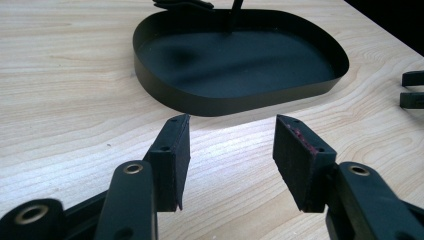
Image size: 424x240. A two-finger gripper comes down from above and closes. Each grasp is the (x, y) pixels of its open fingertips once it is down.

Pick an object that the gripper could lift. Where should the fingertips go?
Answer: [[246, 88], [260, 127]]

